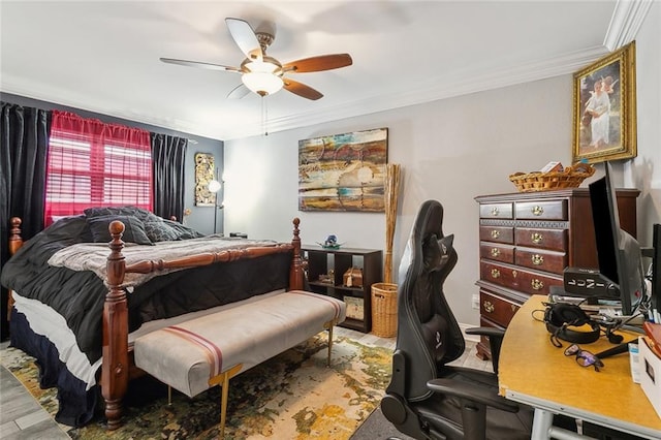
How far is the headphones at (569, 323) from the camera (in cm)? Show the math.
Edge pixels: (543, 317), (601, 330)
True size ≈ 22.6 cm
Apparent size = √((601 - 543)² + (330 - 317)²) = 59 px
Focal length ≈ 320 px
Depth = focal length · true size / apparent size = 320 · 22.6 / 59 = 122.6 cm
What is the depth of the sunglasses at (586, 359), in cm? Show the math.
Edge pixels: (566, 347), (602, 368)
True size ≈ 12.7 cm
Apparent size = √((602 - 566)² + (368 - 347)²) = 42 px
Depth = focal length · true size / apparent size = 320 · 12.7 / 42 = 96.8 cm
